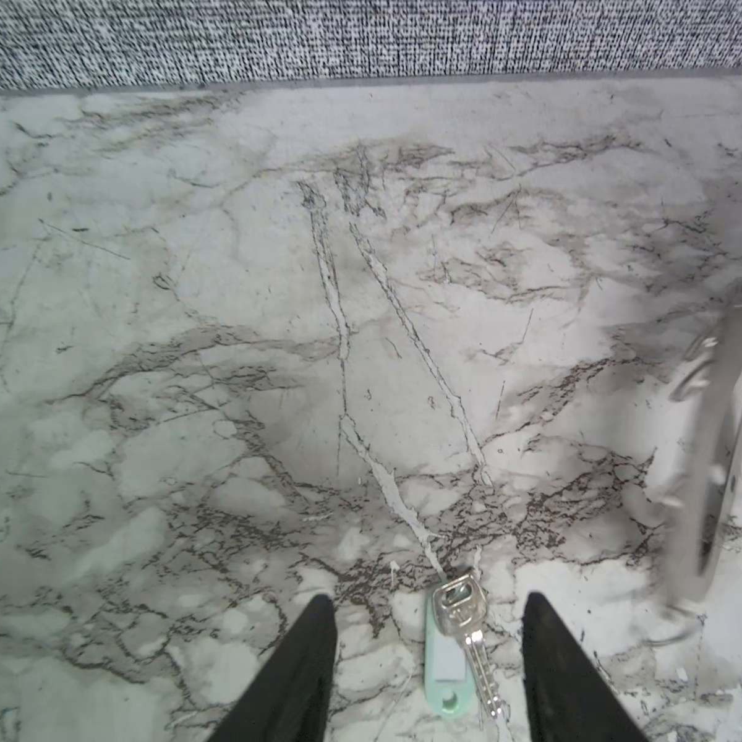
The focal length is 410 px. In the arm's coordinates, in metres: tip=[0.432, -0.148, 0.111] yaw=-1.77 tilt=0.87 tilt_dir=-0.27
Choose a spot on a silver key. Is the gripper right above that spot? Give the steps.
Silver key: at (459, 598)
Where the gripper would land: (403, 594)
Gap right in the picture ≈ 0.026 m
Gap up in the picture ≈ -0.002 m
Picture right, in the arm's axes = (cos(yaw), sin(yaw)) = (cos(-1.77), sin(-1.77)) = (-0.198, -0.980)
Picture up, in the arm's axes = (-sin(yaw), cos(yaw)) = (0.980, -0.198)
Move = gap right · picture right + gap up · picture up = 0.026 · (-0.198, -0.980) + (-0.002) · (0.980, -0.198) = (-0.007, -0.025) m
Goal = tip + move = (0.432, -0.148) + (-0.007, -0.025) = (0.425, -0.173) m
Distance to move = √((-0.007)² + (-0.025)²) = 0.026 m
Lined up (within 0.02 m)? 0.026 ≥ 0.02, so no
